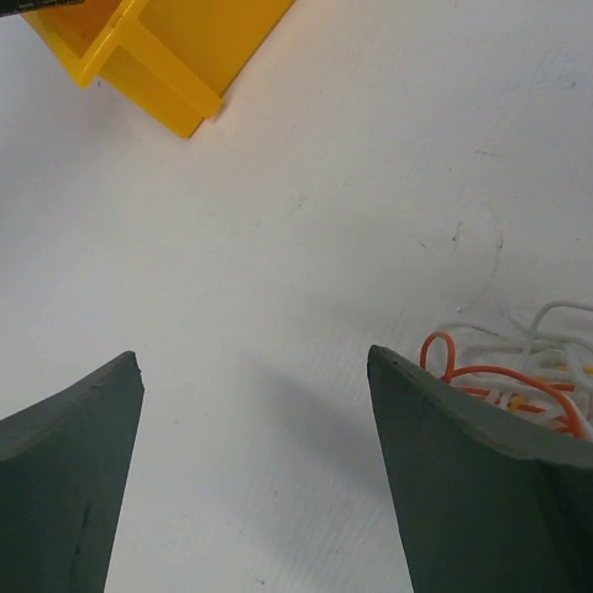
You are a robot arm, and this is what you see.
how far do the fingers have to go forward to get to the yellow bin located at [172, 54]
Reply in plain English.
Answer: The approach depth from the fingertips to the yellow bin is about 17.0 cm.
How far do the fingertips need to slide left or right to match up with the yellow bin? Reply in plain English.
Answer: I need to move sideways to line up with the yellow bin, and the move is 4.3 cm to the left.
